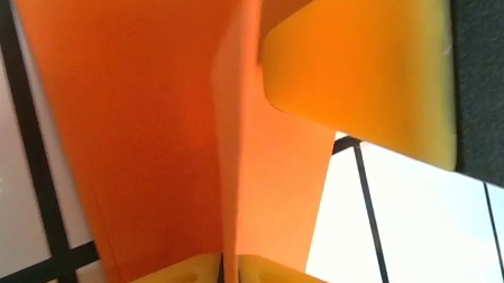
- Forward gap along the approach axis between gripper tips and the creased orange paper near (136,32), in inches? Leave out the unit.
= 1.0
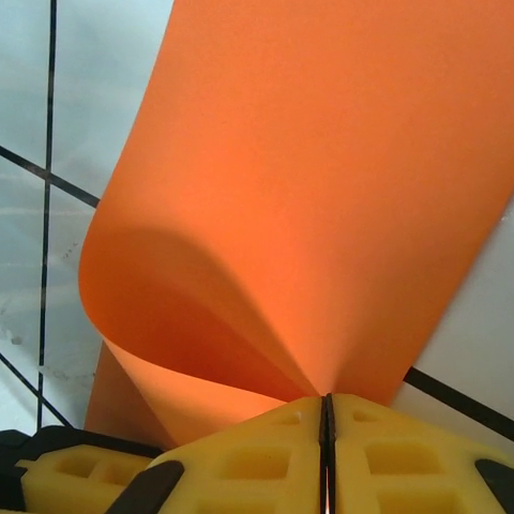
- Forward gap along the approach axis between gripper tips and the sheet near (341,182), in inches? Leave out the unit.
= 0.7
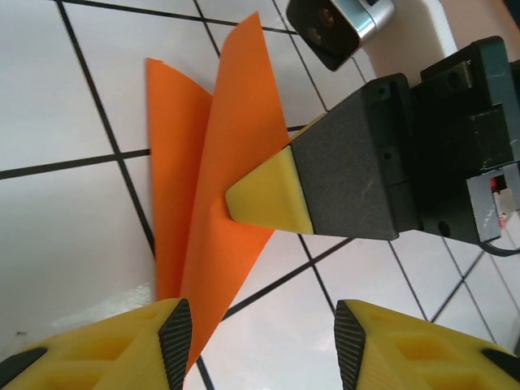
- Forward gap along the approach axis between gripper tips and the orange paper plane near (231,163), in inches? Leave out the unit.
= 2.8
